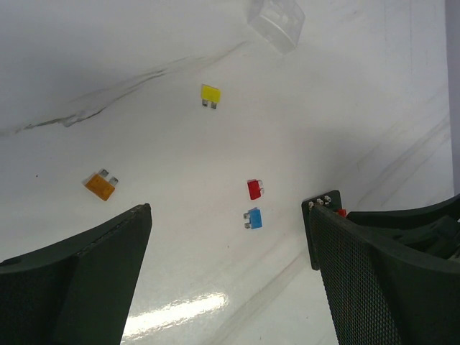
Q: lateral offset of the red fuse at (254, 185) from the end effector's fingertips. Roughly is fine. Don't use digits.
right by three centimetres
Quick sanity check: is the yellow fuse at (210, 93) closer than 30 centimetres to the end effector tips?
yes
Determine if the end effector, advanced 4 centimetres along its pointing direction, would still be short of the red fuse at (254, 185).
yes
